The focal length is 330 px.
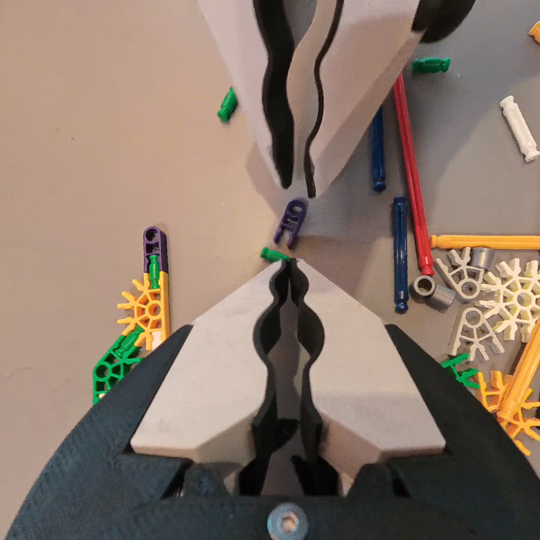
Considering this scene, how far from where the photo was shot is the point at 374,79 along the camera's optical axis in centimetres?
9.2

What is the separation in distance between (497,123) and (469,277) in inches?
3.19

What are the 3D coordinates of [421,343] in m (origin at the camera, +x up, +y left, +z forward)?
(-0.035, -0.071, 0.146)

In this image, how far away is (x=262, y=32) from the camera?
98 millimetres

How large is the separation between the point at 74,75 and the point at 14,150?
55mm

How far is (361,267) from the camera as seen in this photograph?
158mm

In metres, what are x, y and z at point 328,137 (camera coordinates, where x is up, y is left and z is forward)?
(0.042, -0.020, 0.109)

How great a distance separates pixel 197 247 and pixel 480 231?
14.0 cm

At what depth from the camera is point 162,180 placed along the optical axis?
0.602 feet

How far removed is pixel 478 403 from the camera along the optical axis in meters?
0.067

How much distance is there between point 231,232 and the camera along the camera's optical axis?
0.171 metres

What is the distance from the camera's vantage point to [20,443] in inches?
6.37

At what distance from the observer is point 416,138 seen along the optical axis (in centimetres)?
16.9

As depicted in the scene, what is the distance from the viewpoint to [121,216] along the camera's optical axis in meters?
0.182

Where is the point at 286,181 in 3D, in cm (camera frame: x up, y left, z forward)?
(3.6, -0.8, 13.8)

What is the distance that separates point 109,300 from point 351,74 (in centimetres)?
14.8
